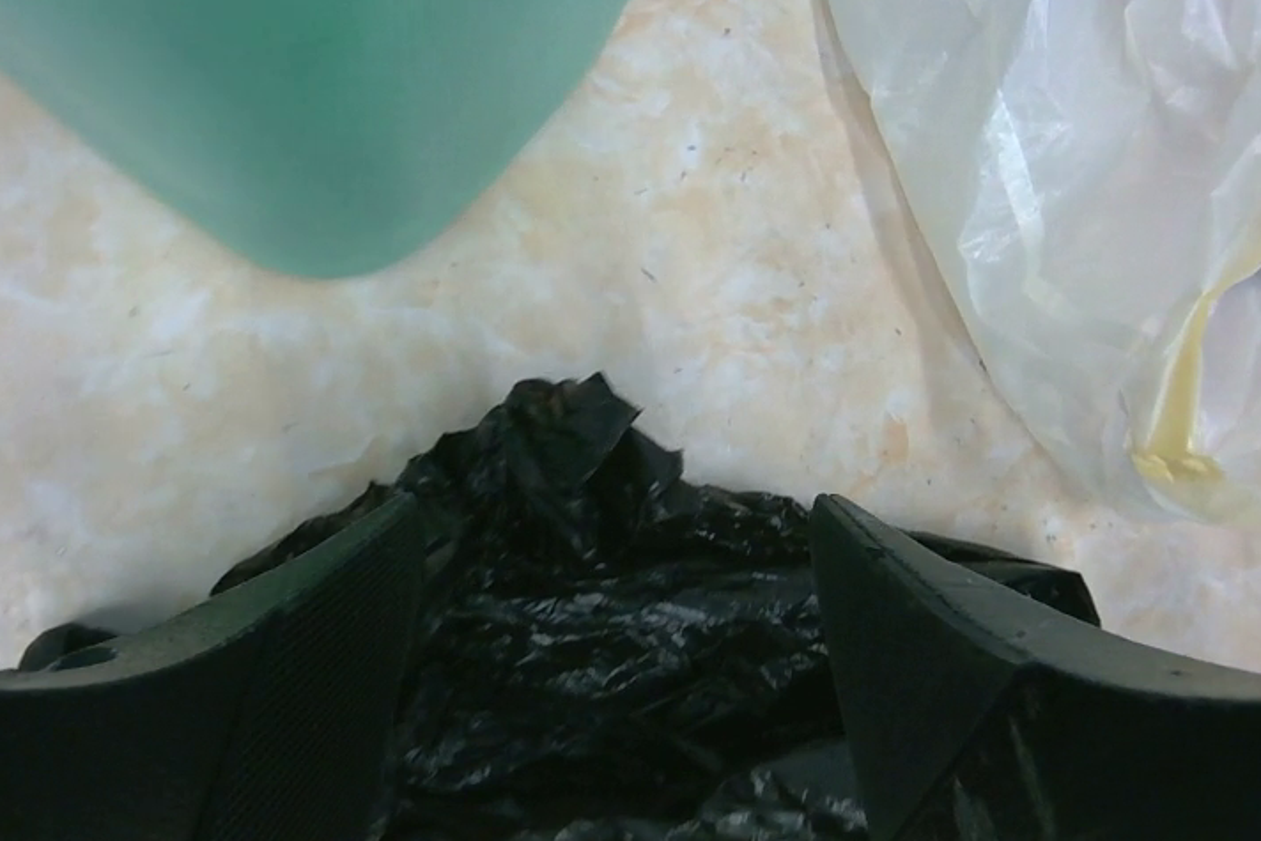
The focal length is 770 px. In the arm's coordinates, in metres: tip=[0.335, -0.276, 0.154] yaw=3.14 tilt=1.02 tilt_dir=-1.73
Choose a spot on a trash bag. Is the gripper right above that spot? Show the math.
Trash bag: at (1120, 128)
Where the gripper would land: (567, 515)
Offset right in the image ≈ 0.209 m
Offset up in the image ≈ 0.142 m
Image right, in the arm's axes = (cos(yaw), sin(yaw)) = (cos(3.14), sin(3.14)) = (-1.000, 0.002)
Image up, in the arm's axes = (-sin(yaw), cos(yaw)) = (-0.002, -1.000)
Move = offset right · image right + offset up · image up = 0.209 · (-1.000, 0.002) + 0.142 · (-0.002, -1.000) = (-0.209, -0.142) m
New position = tip + move = (0.335, -0.276) + (-0.209, -0.142) = (0.126, -0.418) m
Distance to move = √((-0.209)² + (-0.142)²) = 0.253 m
Lined up (within 0.02 m)? 0.253 ≥ 0.02, so no
